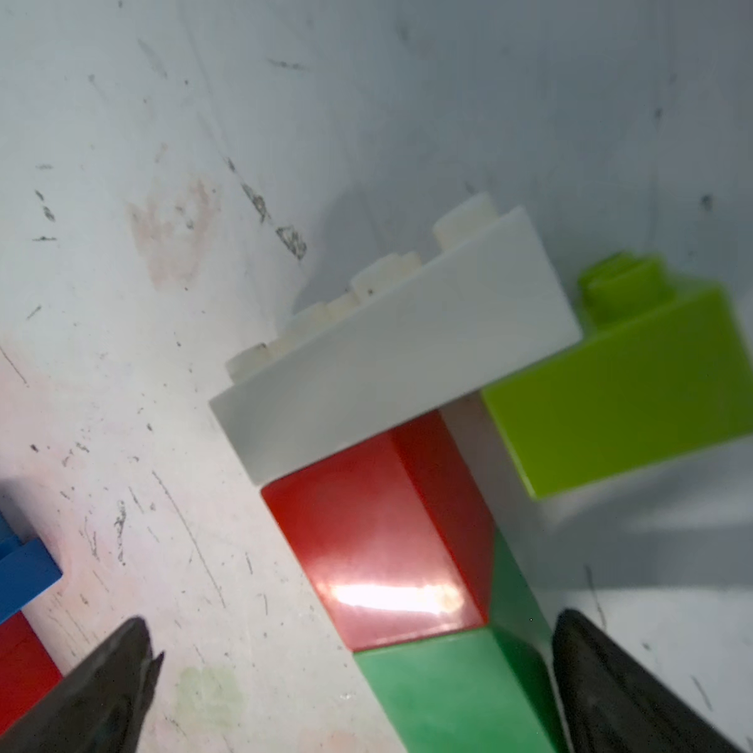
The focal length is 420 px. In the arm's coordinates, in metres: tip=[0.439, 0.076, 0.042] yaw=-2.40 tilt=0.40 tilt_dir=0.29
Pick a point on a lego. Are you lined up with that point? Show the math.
Lego: at (656, 390)
Where the gripper would land: (345, 631)
Error right in the image ~ 0.045 m
Error up in the image ~ 0.060 m
Image right, in the arm's axes = (cos(yaw), sin(yaw)) = (cos(-2.40), sin(-2.40)) = (-0.737, -0.675)
Image up, in the arm's axes = (-sin(yaw), cos(yaw)) = (0.675, -0.737)
Move = error right * image right + error up * image up = 0.045 * (-0.737, -0.675) + 0.060 * (0.675, -0.737) = (0.007, -0.075) m
Target = tip + move = (0.439, 0.076) + (0.007, -0.075) = (0.446, 0.001) m
Distance to move = sqrt(0.007**2 + (-0.075)**2) = 0.075 m
Lined up (within 0.02 m)? 0.075 >= 0.02, so no
